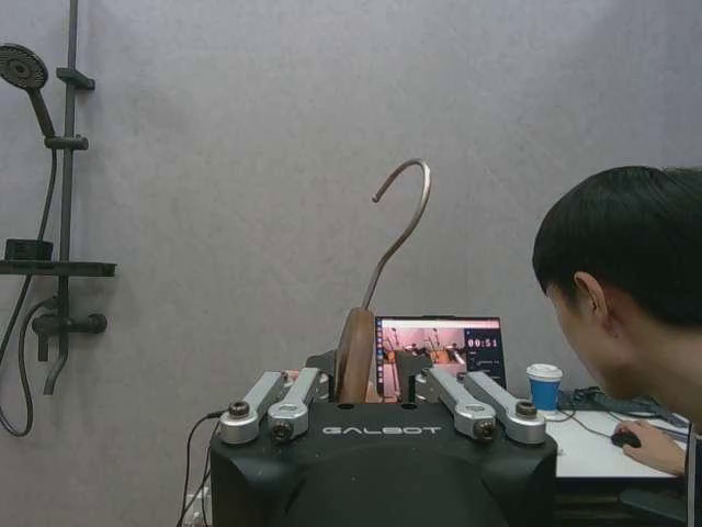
Work out which of the spot at pixel <329, 247> and the spot at pixel <422, 339> is closer to the camera.
Answer:
The spot at pixel <422, 339>
Distance of the spot at pixel <353, 222> from the lens (metres)? Roughly is fine.
Answer:
1.3 metres
What's the depth to the spot at pixel <267, 225> (metres)? Roughly is fine.
Answer:
1.3 metres
How far from the camera would you say the spot at pixel <155, 64> is (metres)? Roughly is fine.
Answer:
1.3 metres
Tell me how far into the scene the spot at pixel <470, 212> sits, measured from the camera. Answer in metres. Roughly is fine.
Answer:
1.3 metres
distance camera the spot at pixel <527, 82>
Answer in metres. Roughly is fine.
Answer:
1.3 metres
